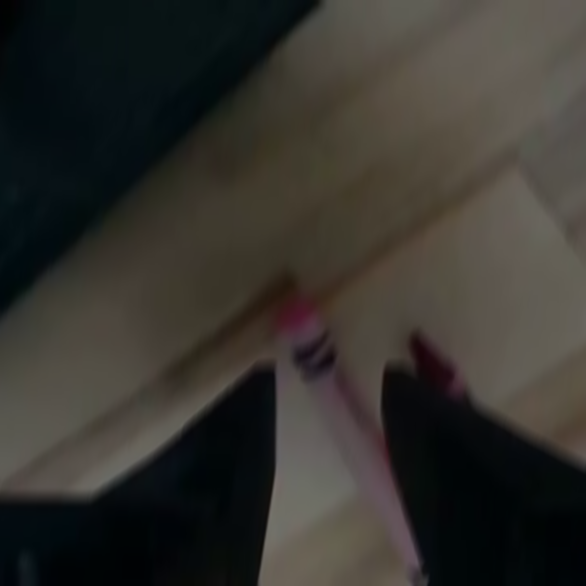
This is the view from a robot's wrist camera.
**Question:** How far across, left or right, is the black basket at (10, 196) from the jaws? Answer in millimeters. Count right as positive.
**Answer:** -72

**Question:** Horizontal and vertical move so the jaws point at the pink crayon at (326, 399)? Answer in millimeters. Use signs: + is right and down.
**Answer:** [-1, 8]

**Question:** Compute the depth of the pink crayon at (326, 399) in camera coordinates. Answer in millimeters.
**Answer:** 121

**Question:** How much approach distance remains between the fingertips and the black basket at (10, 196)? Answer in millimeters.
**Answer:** 20

